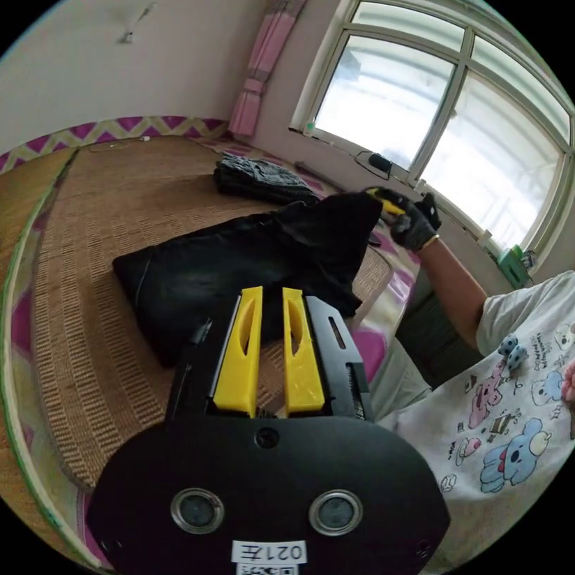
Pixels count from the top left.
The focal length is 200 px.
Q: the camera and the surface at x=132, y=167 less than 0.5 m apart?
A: Nope
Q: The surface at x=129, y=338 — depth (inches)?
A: ~9.4 in
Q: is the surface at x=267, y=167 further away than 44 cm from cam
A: Yep
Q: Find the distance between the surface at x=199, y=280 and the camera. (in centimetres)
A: ~36.3 cm
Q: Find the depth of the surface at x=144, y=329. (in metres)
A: ~0.256 m
